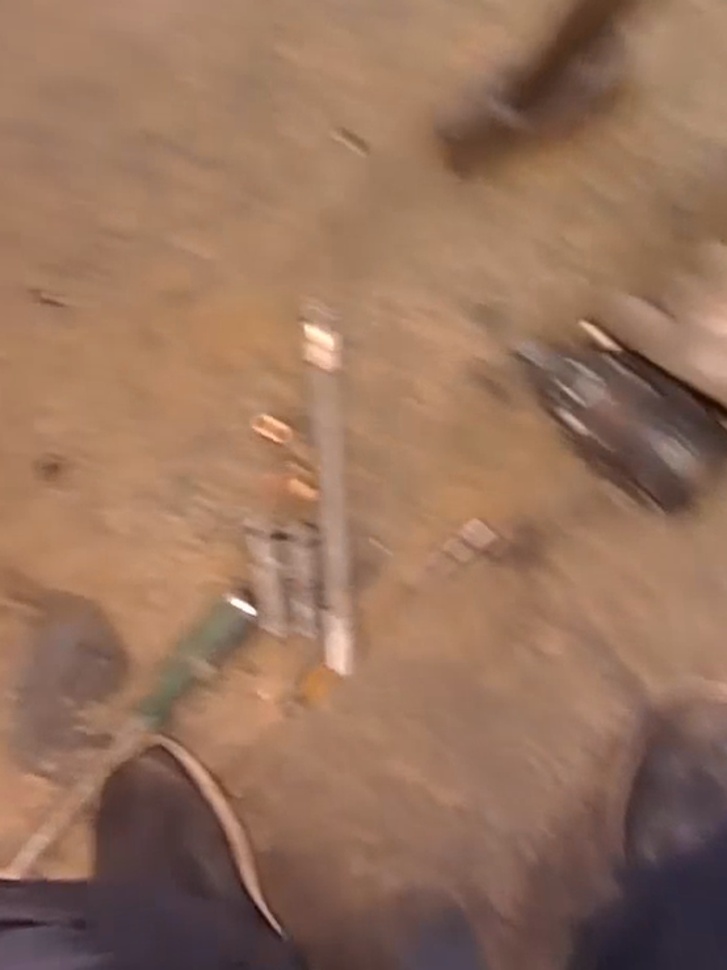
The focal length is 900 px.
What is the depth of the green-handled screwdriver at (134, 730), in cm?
62.8
